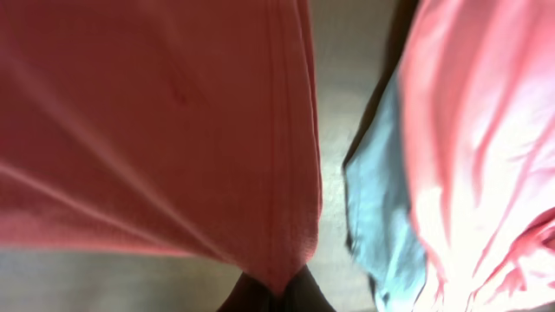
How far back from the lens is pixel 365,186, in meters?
0.250 m

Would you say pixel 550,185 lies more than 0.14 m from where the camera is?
yes

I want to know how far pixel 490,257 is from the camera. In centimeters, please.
27.5 cm

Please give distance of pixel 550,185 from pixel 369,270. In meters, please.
0.172 m

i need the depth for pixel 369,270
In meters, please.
0.292 m

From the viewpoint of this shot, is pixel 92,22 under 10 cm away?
no

